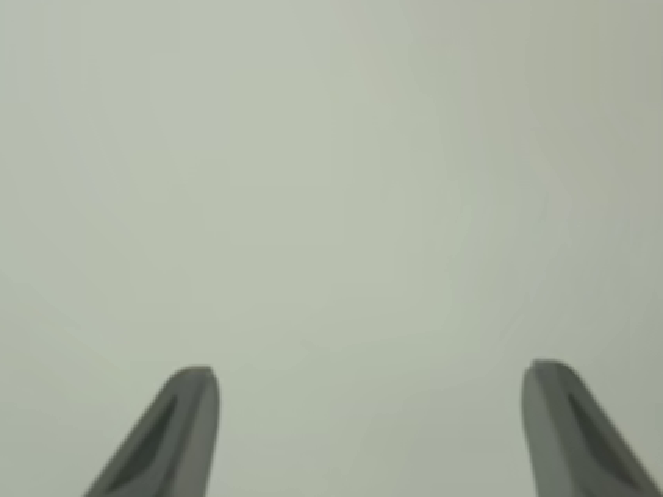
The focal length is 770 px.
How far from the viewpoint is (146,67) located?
1.745ft

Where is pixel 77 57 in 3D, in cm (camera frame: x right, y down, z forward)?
(-16.7, -12.6, 53.3)

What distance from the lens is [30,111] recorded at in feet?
1.80

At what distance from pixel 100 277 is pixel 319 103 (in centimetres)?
21.1

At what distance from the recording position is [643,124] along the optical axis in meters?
0.53

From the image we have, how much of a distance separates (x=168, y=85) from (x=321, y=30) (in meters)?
0.11

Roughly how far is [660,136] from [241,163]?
28.2 cm

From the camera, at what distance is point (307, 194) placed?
55.7 centimetres

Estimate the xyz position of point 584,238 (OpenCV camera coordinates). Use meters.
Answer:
(0.180, -0.007, 0.557)

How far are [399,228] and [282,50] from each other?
0.474 feet

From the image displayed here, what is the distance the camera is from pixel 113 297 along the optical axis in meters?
0.59

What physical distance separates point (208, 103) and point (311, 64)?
0.244 feet

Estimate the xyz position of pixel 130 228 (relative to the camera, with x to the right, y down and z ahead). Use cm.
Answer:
(-14.6, -1.4, 57.5)

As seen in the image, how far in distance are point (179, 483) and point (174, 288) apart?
1.692ft

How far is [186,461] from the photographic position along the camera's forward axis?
9.0 cm

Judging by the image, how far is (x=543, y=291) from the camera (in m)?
0.57

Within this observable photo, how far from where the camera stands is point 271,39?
0.52m

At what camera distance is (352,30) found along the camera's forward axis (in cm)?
51.6
